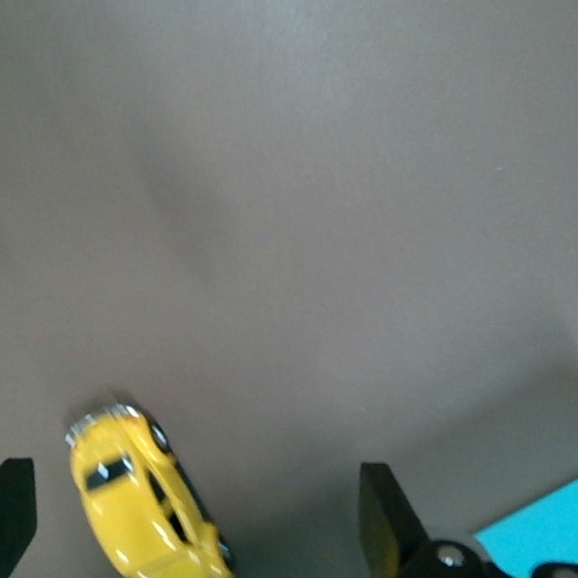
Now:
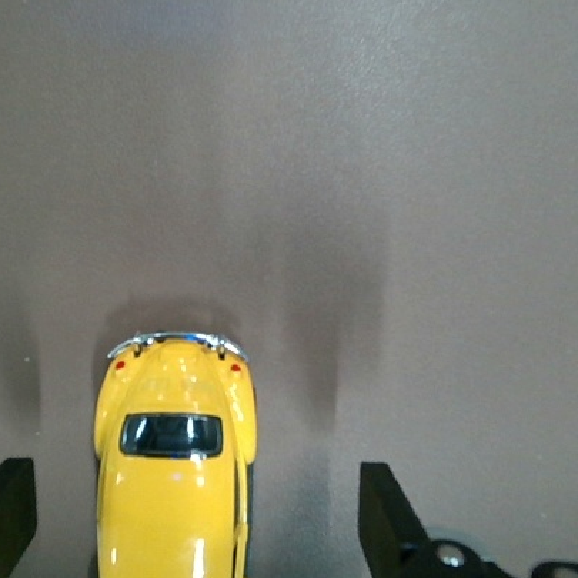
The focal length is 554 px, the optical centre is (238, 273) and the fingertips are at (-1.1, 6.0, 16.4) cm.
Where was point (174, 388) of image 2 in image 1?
[105, 444]
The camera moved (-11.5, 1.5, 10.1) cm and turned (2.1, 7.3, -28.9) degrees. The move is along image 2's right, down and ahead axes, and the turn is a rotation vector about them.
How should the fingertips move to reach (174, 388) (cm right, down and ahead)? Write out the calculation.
In image 1: (105, 444)
Lens distortion: small
Without the rotation = (105, 444) rotated by (-2.1, -7.3, 28.9) degrees = (-48, 365)
Parallax in x = -48 - 174 = -222 px
Pixels from centre = -48 - 238 = -286 px
Depth = (focal length × move right - pixels from centre × move ahead) / parallax = (554 × (-11.5) - (-286) × 10.1) / (-222) = (-6371 - (-2888.6)) / (-222) = -3482.4 / (-222) = 15.7 cm
Right of the camera = (x - centre x) × depth / focal length = (174 - 238) × 15.7 / 554 = -1.8 cm
Down from the camera = (y - centre y) × depth / focal length = (388 - 273) × 15.7 / 554 = 3.3 cm
From the fingertips = (right, down, depth) - fingertips = (-1.8, 3.3, 15.7) - (-1.1, 6.0, 16.4) = (-0.7, -2.7, -0.7) cm
Between the fingers? no
